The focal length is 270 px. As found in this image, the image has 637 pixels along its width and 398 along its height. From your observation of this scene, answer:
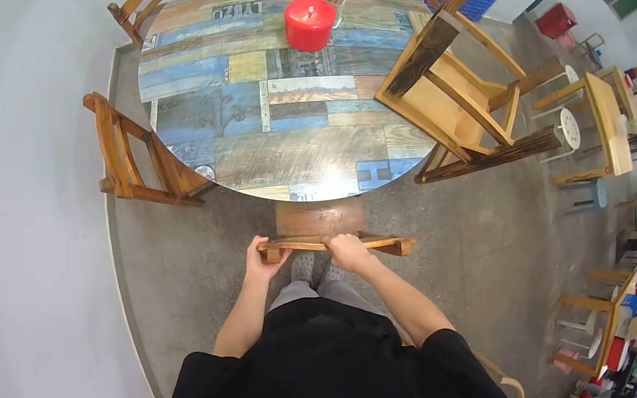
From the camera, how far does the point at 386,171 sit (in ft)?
2.620

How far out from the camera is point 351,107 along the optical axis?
79.4 cm

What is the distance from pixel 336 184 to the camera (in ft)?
2.530

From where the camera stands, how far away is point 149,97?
0.712m

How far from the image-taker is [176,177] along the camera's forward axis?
101.6 cm

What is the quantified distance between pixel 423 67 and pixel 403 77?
9.6 centimetres

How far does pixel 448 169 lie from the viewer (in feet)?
3.282

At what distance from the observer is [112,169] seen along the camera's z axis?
2.007 feet

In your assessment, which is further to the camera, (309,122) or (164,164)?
(164,164)

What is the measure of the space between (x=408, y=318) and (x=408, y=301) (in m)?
0.035

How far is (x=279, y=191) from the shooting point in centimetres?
74.9

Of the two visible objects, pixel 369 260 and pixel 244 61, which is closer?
pixel 369 260

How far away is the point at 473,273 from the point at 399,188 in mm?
754

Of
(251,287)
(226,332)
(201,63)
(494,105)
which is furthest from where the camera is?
(494,105)

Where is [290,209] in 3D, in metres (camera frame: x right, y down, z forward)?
(-0.104, 0.041, 1.023)

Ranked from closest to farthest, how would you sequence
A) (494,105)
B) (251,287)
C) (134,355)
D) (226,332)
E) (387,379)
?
(387,379) < (226,332) < (251,287) < (494,105) < (134,355)

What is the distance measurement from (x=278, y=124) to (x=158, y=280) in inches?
47.04

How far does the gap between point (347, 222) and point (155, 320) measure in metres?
1.336

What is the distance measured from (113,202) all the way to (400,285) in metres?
1.672

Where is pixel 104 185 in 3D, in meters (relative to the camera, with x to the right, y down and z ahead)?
(-0.576, -0.041, 0.564)

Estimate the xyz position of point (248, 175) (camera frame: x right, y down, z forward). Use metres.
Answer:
(-0.197, -0.067, 0.741)

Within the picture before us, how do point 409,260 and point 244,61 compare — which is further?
point 409,260

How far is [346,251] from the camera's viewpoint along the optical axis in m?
0.604
